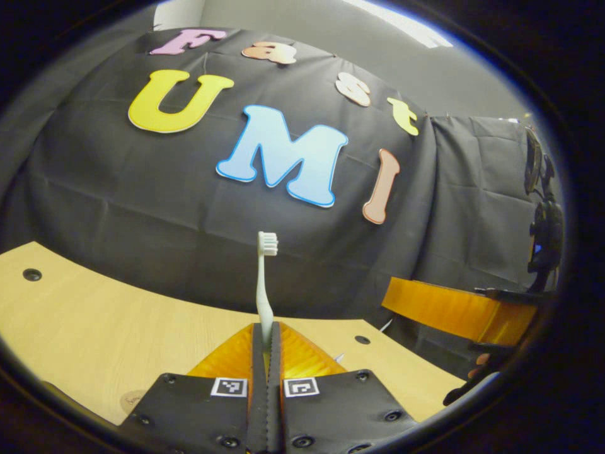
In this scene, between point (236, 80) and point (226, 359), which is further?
point (236, 80)

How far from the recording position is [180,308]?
0.39 metres

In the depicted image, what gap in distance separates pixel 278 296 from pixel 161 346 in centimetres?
49.7

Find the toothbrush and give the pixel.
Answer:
(263, 284)

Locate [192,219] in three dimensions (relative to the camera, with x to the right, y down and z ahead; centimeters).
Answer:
(-34.4, -3.0, 56.7)

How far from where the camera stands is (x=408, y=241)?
912 mm

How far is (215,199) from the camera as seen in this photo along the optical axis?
1.956 feet

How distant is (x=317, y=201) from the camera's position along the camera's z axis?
73.9cm

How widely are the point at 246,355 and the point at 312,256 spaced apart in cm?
66.3

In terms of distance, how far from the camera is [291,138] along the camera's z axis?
683 millimetres

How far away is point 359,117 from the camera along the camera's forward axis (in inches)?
31.41

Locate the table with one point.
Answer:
(102,327)

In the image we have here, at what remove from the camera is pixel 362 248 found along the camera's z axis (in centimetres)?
82.3

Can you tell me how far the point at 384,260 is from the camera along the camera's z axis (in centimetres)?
88.2

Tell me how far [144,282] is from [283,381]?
2.260 ft

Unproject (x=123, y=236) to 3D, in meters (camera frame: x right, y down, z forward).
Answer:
(-0.555, 0.029, 0.450)

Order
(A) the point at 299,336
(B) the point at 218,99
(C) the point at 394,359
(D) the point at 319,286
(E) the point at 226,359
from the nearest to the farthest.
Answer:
(E) the point at 226,359, (A) the point at 299,336, (C) the point at 394,359, (B) the point at 218,99, (D) the point at 319,286

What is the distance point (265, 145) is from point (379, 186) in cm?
52.3

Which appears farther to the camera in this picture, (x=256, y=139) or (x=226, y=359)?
(x=256, y=139)
